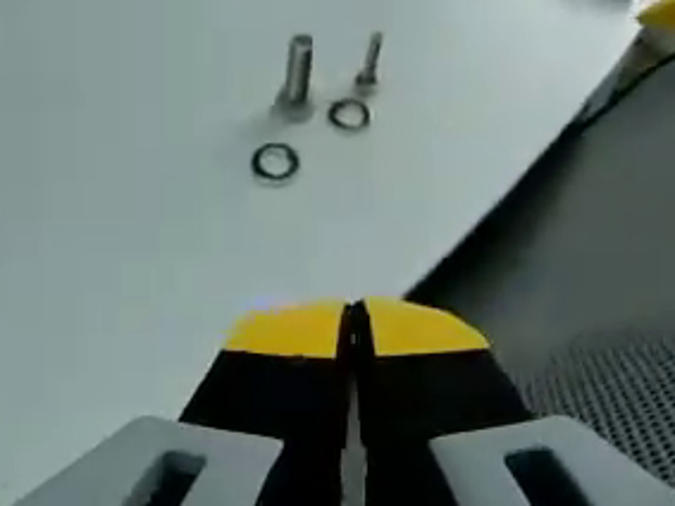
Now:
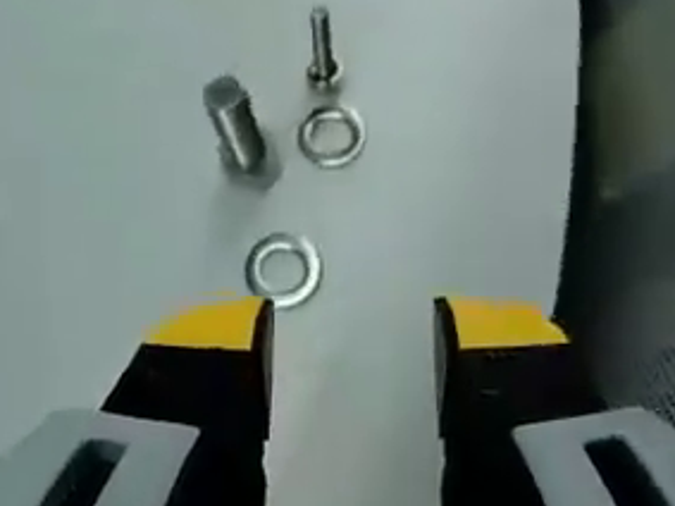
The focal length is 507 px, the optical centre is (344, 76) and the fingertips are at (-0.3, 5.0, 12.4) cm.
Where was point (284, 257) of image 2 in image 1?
[282, 157]
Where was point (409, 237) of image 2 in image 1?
[363, 190]
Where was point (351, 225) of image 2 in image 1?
[335, 167]
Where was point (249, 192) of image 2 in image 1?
[281, 117]
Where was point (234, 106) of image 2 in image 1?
[304, 51]
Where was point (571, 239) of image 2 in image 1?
[463, 246]
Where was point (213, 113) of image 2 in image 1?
[292, 48]
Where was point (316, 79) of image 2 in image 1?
[359, 81]
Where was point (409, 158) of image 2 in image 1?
[394, 153]
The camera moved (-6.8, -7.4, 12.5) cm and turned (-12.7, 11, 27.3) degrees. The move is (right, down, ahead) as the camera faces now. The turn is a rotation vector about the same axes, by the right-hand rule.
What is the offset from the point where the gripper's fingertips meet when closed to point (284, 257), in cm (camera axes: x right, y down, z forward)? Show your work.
In image 1: (282, 157)
Lens distortion: small
Corrected for the turn = (282, 157) rotated by (12.7, -11, -27.3) degrees = (204, 92)
Parallax in y = 92 − 257 = -165 px
Pixels from centre = 92 − 76 = 16 px
Depth = (focal length × move down − pixels from centre × move ahead) ÷ parallax = (507 × (-7.4) − 16 × 12.5) ÷ (-165) = (-3751.8 − 200) ÷ (-165) = -3951.8 ÷ (-165) = 24.0 cm
Right of the camera ≈ -3.0 cm
Down from the camera ≈ 9.0 cm
Offset = (right, down, depth) − fingertips = (-3.0, 9.0, 24.0) − (-0.3, 5.0, 12.4) = (-2.7, 4.0, 11.6) cm
Would the fingertips close on that exact spot? no
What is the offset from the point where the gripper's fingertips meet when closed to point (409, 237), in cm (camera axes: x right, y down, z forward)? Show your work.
In image 1: (363, 190)
Lens distortion: small
Corrected for the turn = (363, 190) rotated by (12.7, -11, -27.3) degrees = (292, 82)
Parallax in y = 82 − 237 = -155 px
Pixels from centre = 82 − 76 = 6 px
Depth = (focal length × move down − pixels from centre × move ahead) ÷ parallax = (507 × (-7.4) − 6 × 12.5) ÷ (-155) = (-3751.8 − 75) ÷ (-155) = -3826.8 ÷ (-155) = 24.7 cm
Right of the camera ≈ 3.3 cm
Down from the camera ≈ 8.1 cm
Offset = (right, down, depth) − fingertips = (3.3, 8.1, 24.7) − (-0.3, 5.0, 12.4) = (3.6, 3.1, 12.3) cm
Would the fingertips close on that exact spot? no
